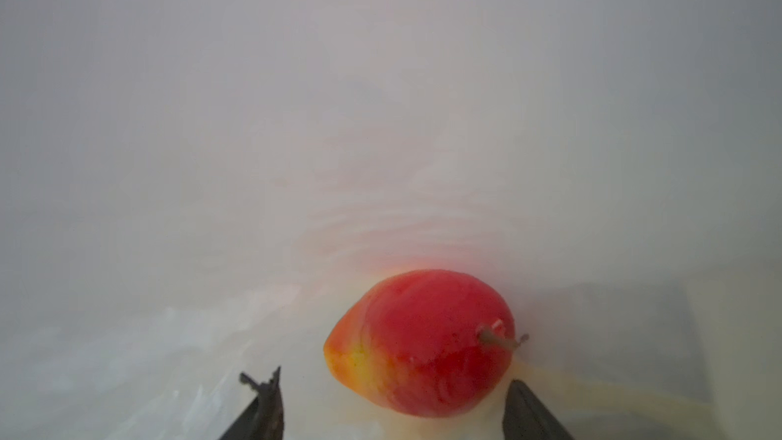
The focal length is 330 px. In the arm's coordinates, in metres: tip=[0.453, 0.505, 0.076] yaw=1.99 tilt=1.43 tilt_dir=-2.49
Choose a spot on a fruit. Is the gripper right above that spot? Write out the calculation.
Fruit: pixel (420, 342)
Where the gripper would land: (440, 411)
Gap right in the picture ≈ 0.006 m (measured parallel to the ground, though from here the point appears left of the landing spot)
Gap up in the picture ≈ 0.015 m
Picture right, in the arm's axes = (cos(yaw), sin(yaw)) = (cos(1.99), sin(1.99)) = (-0.407, 0.913)
Picture up, in the arm's axes = (-sin(yaw), cos(yaw)) = (-0.913, -0.407)
Move = gap right × picture right + gap up × picture up = 0.006 × (-0.407, 0.913) + 0.015 × (-0.913, -0.407) = (-0.016, -0.001) m
New position = tip + move = (0.453, 0.505) + (-0.016, -0.001) = (0.437, 0.504) m
Distance to move = √((-0.016)² + (-0.001)²) = 0.016 m
Lined up (within 0.02 m)? 0.016 < 0.02, so yes
